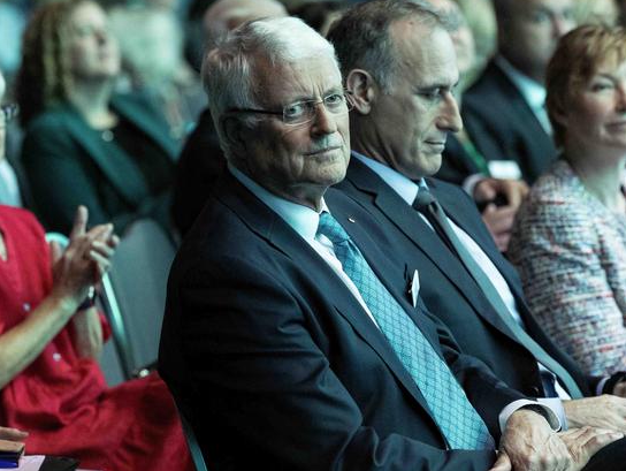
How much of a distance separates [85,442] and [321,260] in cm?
102

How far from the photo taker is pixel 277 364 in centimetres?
455

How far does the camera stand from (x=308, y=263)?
4.90 meters

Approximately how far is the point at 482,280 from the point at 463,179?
280cm

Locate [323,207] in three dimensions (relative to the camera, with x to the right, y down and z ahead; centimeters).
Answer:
(2, -5, 521)

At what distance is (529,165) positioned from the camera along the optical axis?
9.74 m

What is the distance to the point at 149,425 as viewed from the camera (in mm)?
5823

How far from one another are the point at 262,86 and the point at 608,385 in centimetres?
159

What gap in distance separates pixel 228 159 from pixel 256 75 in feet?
0.80

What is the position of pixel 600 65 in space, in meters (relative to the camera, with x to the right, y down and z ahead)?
(0.74, -0.44, 6.91)

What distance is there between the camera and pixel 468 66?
10393 mm

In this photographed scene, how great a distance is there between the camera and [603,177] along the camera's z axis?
6843 millimetres

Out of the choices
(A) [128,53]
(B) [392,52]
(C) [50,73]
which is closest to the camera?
(B) [392,52]

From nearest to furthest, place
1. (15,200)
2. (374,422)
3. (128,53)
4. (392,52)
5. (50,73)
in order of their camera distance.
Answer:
(374,422) < (392,52) < (15,200) < (50,73) < (128,53)

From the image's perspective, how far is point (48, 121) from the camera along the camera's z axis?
31.5 ft

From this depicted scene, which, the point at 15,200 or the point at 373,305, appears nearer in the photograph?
the point at 373,305

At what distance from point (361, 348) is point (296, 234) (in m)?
0.26

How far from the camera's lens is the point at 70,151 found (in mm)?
9612

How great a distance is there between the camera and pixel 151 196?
33.3 feet

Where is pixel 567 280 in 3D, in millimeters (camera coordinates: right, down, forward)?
(615, 108, 6468)

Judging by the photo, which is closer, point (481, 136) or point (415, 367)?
point (415, 367)

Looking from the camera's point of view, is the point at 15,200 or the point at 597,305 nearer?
the point at 597,305

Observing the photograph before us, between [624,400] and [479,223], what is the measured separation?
1.07 metres
